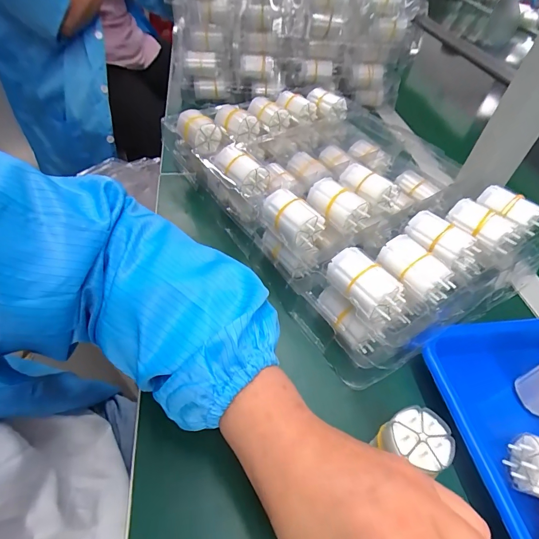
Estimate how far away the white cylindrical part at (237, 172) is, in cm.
39.9
